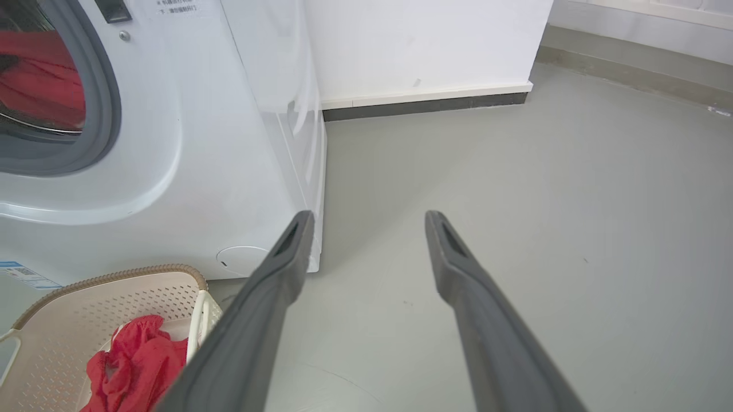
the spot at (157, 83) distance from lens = 28.0 cm
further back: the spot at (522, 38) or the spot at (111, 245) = The spot at (522, 38)
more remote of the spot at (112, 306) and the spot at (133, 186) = The spot at (112, 306)
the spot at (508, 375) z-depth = 5.8 cm
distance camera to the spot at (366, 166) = 80.2 cm
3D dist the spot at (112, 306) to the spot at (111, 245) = 11.2 cm
